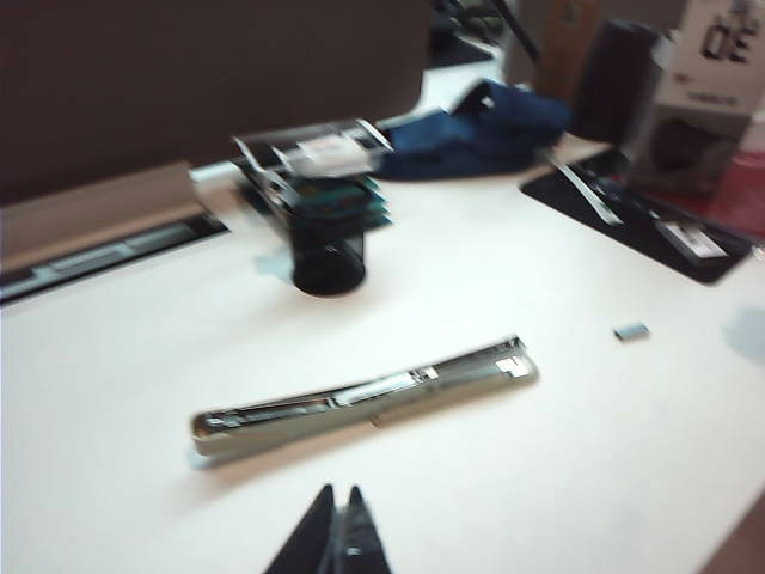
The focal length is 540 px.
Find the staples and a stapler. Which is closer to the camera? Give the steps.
Staples: pixel (630, 331), depth ≈ 54.1 cm
Stapler: pixel (360, 398), depth ≈ 42.7 cm
Depths: 42.7 < 54.1
Answer: stapler
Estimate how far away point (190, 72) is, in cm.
65.3
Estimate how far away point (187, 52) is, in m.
0.638
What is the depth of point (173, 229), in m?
0.654
